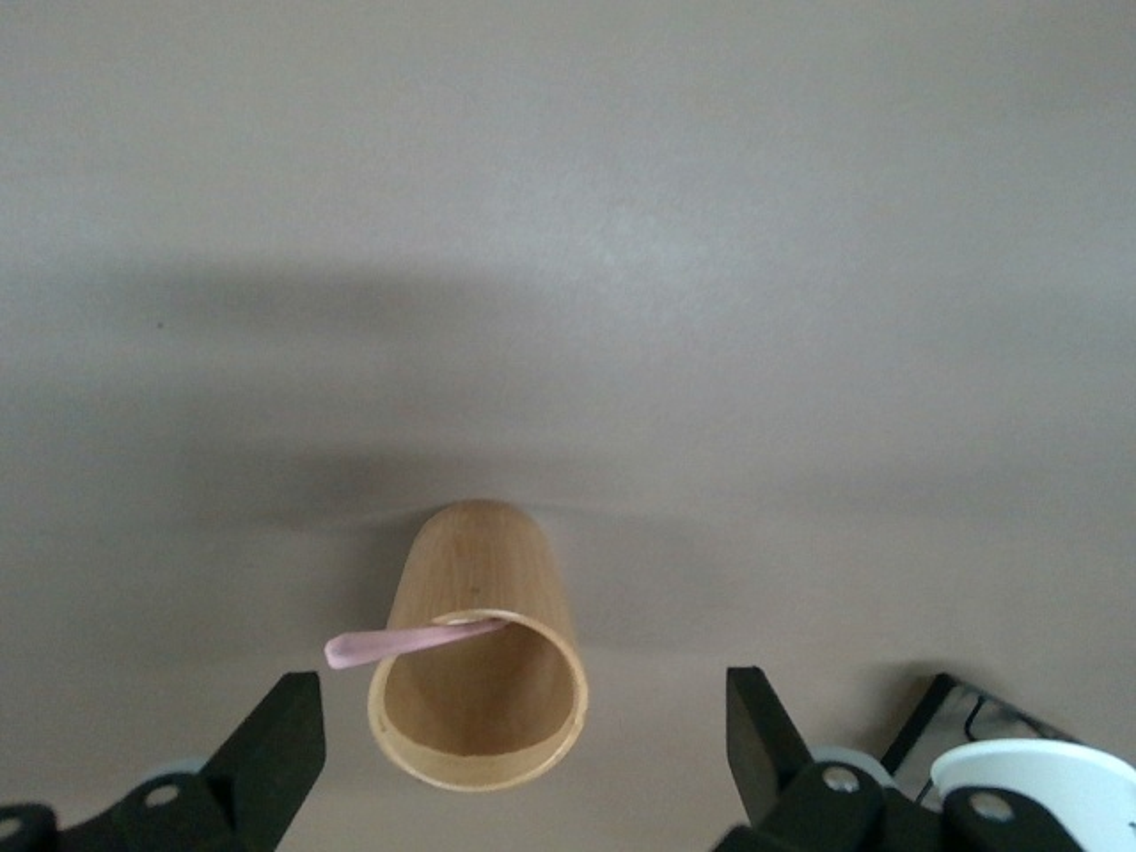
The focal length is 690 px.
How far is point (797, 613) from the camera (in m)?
0.404
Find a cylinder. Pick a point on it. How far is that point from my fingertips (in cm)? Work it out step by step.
Where the fingertips would meet: pixel (527, 678), depth ≈ 16.4 cm
Cylinder: pixel (476, 588), depth ≈ 26.8 cm
Ahead = object depth − fingertip depth = 26.8 − 16.4 = 10.4 cm
Right of the fingertips ≈ -2.7 cm
Down from the fingertips ≈ 0.3 cm
Straight-line distance = √(ahead² + right² + down²) = √(10.4² + (-2.7)² + 0.3²) = 10.7 cm
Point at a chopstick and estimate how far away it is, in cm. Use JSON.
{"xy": [400, 645], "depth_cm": 20.9}
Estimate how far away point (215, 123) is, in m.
0.313
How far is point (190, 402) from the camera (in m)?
0.339
